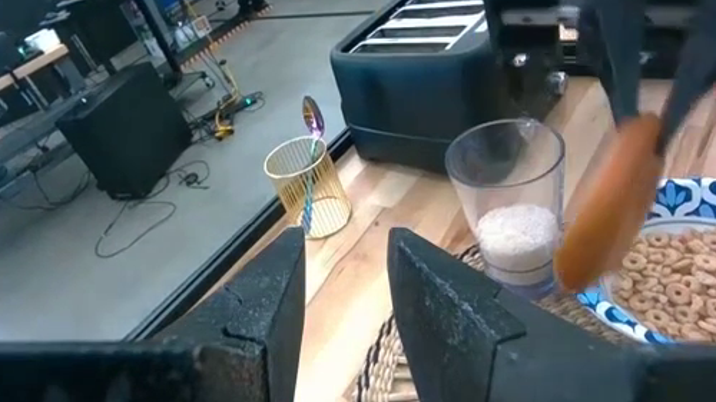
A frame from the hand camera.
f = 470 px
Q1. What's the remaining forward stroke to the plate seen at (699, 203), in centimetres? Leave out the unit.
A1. 26.0

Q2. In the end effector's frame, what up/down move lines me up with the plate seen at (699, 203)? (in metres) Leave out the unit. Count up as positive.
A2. -0.108

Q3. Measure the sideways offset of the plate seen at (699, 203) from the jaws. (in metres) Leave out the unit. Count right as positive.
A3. +0.324

